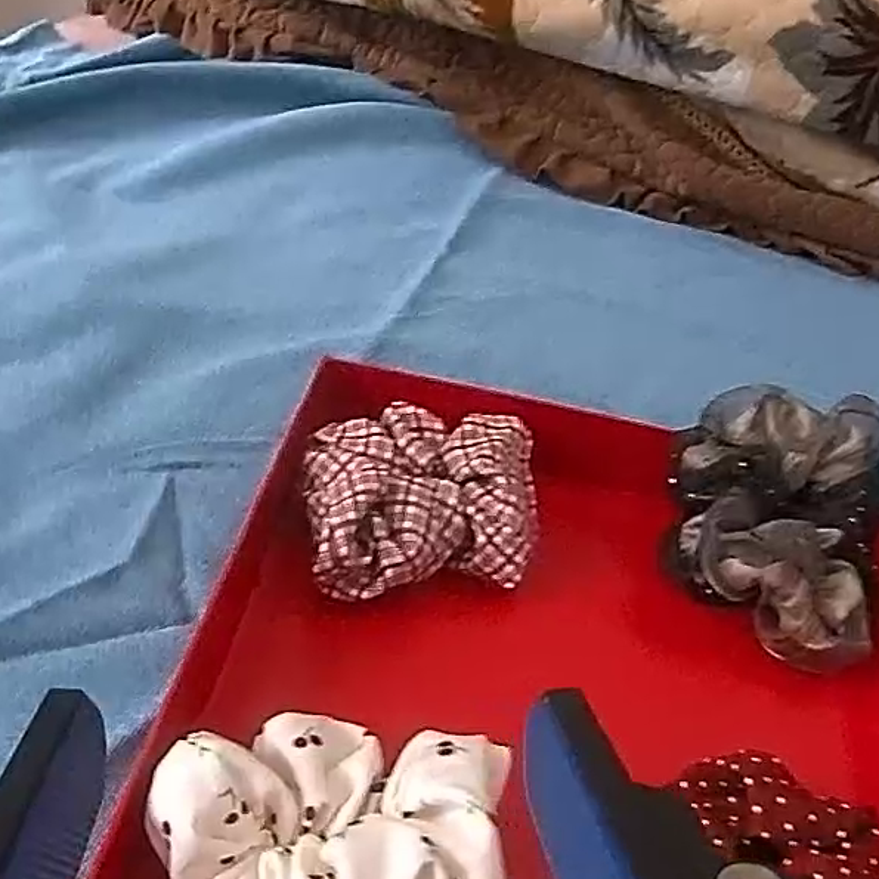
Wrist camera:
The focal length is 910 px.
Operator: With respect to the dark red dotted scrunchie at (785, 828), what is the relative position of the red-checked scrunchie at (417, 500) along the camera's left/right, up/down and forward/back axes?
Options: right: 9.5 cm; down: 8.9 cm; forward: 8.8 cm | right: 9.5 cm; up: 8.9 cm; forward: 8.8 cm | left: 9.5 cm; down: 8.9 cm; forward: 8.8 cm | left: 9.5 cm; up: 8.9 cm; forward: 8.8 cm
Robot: left: 9.5 cm; up: 8.9 cm; forward: 8.8 cm
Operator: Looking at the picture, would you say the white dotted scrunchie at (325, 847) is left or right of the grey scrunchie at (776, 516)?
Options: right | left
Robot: left
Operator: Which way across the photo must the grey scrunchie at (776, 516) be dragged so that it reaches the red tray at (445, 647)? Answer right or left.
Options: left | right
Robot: left
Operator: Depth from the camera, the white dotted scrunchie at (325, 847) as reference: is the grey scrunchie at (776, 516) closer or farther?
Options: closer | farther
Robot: farther
